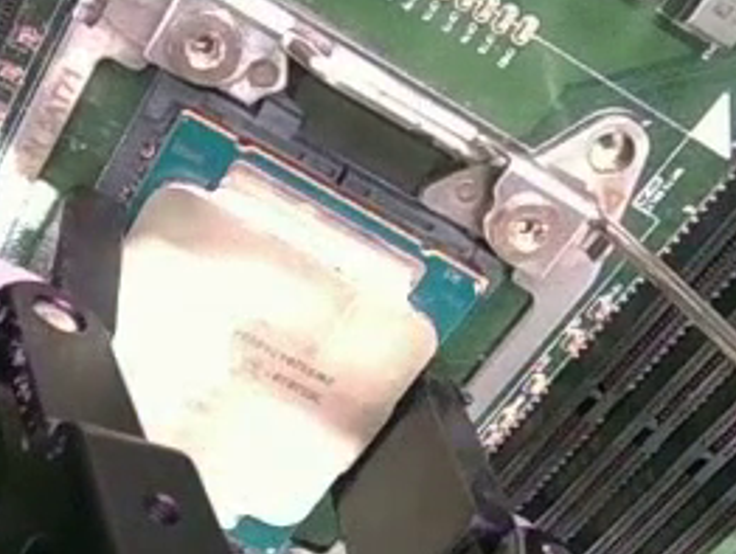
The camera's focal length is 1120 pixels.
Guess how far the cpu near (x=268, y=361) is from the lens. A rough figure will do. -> 0.14 m.
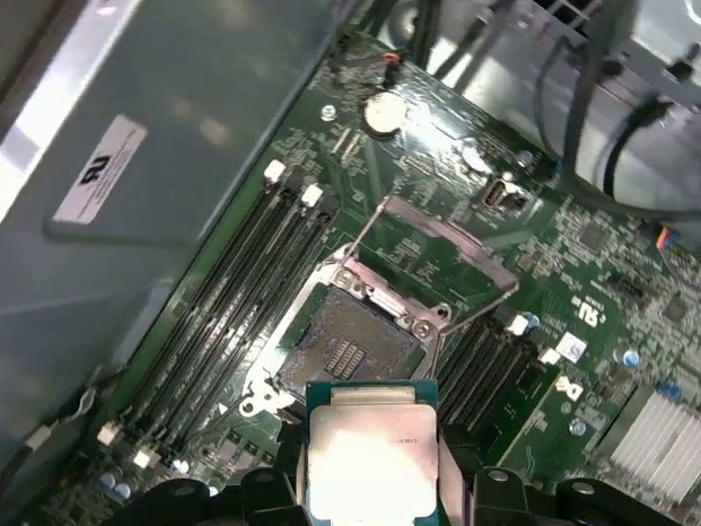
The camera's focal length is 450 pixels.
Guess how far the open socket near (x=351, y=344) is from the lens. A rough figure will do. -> 0.22 m.
